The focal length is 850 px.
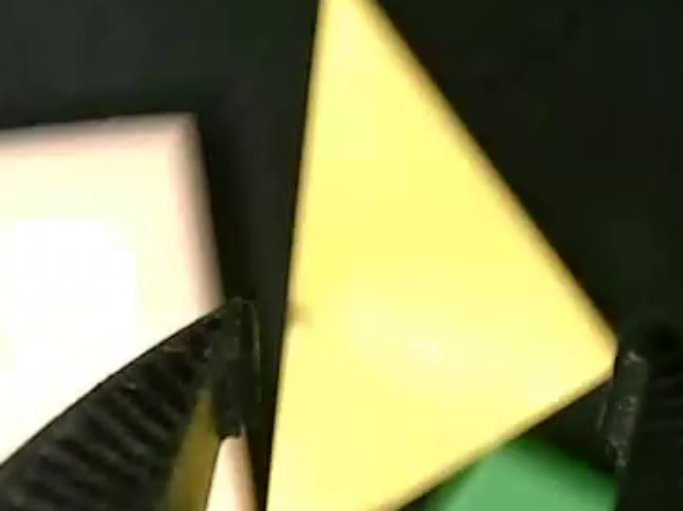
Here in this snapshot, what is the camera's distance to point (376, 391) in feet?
0.467

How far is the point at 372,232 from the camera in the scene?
13.1 centimetres

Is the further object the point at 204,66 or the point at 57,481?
the point at 204,66

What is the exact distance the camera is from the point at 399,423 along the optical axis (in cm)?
14.5

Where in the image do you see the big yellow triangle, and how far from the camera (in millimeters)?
(414, 295), 135 millimeters

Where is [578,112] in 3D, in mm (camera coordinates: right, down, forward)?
(33, -20, 122)

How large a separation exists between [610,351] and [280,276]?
53 mm

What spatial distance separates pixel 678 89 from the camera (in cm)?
12.0

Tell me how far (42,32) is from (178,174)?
0.028m

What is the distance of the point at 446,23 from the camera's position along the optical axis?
0.117 m

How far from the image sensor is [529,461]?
14.3 cm

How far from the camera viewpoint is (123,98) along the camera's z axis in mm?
122

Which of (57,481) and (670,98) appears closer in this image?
(57,481)

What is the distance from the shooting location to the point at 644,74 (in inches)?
4.69

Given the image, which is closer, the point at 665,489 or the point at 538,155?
the point at 665,489

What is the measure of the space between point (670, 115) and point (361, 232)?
0.047 meters

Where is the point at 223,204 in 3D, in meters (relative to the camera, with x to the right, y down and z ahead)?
(-0.018, -0.008, 0.129)

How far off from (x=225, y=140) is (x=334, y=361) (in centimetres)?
4.1
